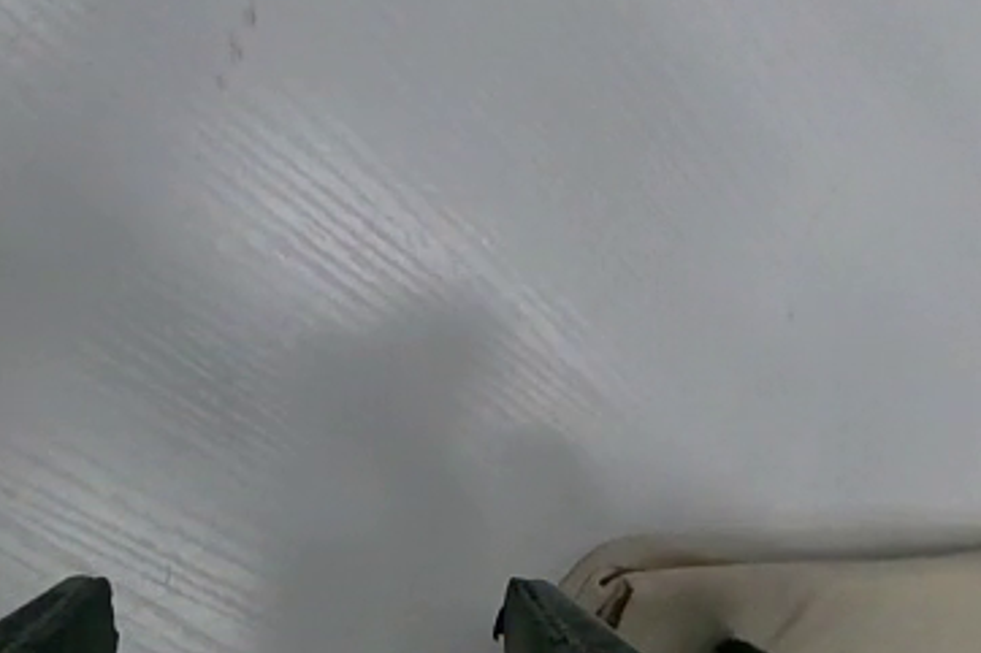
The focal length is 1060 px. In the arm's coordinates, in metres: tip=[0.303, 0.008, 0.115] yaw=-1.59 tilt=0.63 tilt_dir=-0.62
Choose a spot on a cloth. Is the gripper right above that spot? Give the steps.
Cloth: pixel (952, 643)
Going straight down, the gripper lands at: (142, 389)
Error right in the image ~ 0.302 m
Error up in the image ~ -0.138 m
Image right, in the arm's axes = (cos(yaw), sin(yaw)) = (cos(-1.59), sin(-1.59)) = (-0.019, -1.000)
Image up, in the arm's axes = (-sin(yaw), cos(yaw)) = (1.000, -0.019)
Move = error right * image right + error up * image up = 0.302 * (-0.019, -1.000) + (-0.138) * (1.000, -0.019) = (-0.144, -0.299) m
New position = tip + move = (0.303, 0.008) + (-0.144, -0.299) = (0.159, -0.291) m
Length of the move = sqrt((-0.144)**2 + (-0.299)**2) = 0.332 m
Lined up (within 0.02 m)? 0.332 >= 0.02, so no
